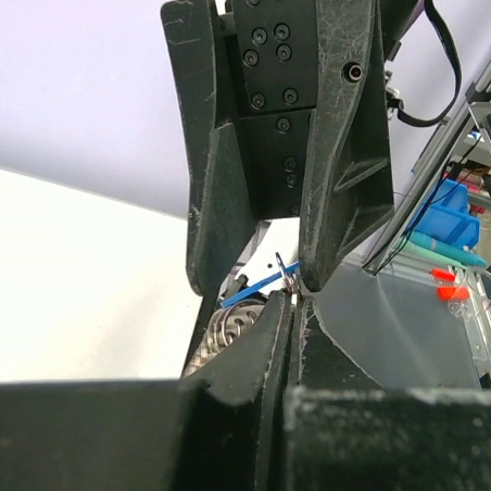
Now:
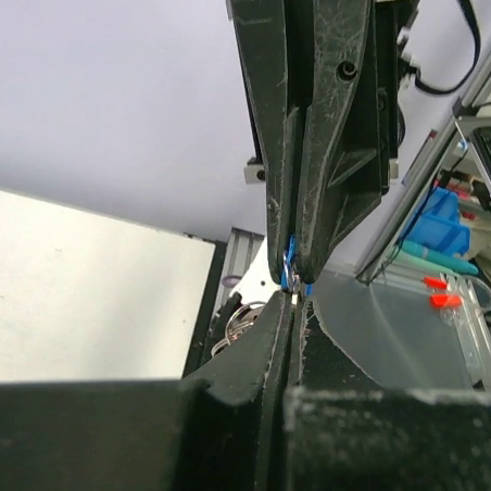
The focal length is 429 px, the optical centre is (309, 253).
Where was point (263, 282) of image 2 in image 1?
[270, 265]
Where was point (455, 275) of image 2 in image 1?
[464, 268]
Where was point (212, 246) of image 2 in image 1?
hidden
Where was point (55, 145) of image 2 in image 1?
[62, 126]
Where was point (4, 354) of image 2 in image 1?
[8, 334]
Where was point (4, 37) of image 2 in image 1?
[12, 15]
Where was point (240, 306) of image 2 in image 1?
[246, 288]
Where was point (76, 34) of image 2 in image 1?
[84, 12]
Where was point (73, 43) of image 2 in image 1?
[80, 22]
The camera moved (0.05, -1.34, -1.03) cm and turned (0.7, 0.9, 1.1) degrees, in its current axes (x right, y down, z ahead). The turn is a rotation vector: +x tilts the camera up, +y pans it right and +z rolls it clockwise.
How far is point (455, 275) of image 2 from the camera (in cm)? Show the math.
Same point in image 1: (464, 268)
Lens distortion: small
With the camera's turn undone = (464, 268) rotated by (-0.7, -0.9, -1.1) degrees = (457, 270)
Disparity in y = 270 - 275 = -5 px, too small to triangulate
Depth ≈ 103.9 cm
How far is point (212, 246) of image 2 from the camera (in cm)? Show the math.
Same point in image 1: hidden, so can't triangulate
Depth ≈ 84.0 cm
